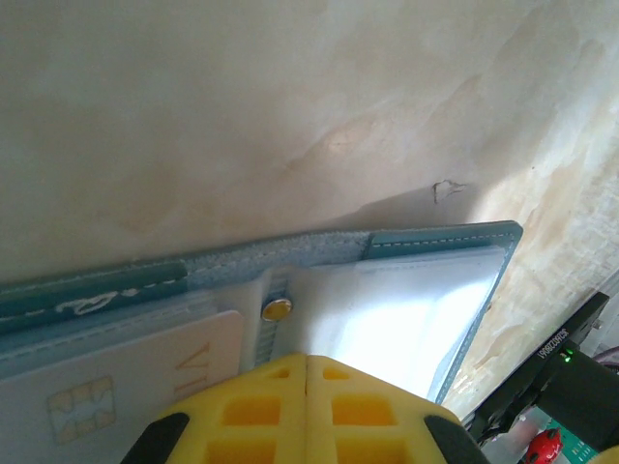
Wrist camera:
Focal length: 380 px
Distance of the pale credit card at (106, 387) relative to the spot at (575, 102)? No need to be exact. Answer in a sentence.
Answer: It's about 16 cm.
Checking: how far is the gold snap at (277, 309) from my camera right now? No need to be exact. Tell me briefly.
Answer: About 8 cm.
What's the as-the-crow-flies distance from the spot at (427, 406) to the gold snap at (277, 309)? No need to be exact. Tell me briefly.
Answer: Looks like 3 cm.
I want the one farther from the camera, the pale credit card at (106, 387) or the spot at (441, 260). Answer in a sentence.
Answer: I think the spot at (441, 260).
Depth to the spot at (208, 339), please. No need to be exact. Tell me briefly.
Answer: 7 cm.
